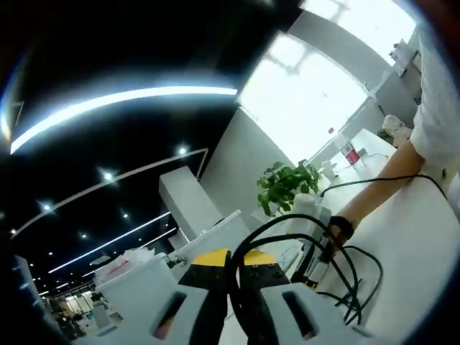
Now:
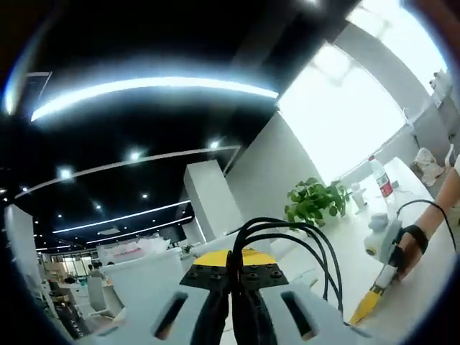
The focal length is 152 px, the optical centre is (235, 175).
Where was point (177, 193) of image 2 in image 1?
[157, 207]
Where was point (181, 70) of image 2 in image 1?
[140, 83]
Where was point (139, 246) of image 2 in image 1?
[126, 259]
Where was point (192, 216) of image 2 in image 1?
[176, 227]
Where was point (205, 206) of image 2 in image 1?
[185, 213]
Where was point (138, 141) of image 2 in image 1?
[110, 160]
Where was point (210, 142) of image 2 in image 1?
[178, 149]
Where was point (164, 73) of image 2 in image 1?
[125, 88]
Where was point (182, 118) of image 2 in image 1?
[147, 130]
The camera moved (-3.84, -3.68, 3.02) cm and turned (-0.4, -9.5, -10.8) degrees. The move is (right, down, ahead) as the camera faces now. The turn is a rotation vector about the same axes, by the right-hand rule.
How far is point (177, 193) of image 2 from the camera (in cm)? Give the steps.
Same point in image 1: (157, 207)
Lens distortion: too large to triangulate
Estimated depth ~ 461.6 cm
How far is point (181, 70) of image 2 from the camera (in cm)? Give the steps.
Same point in image 1: (140, 83)
Lens distortion: too large to triangulate
Estimated depth ~ 165.2 cm
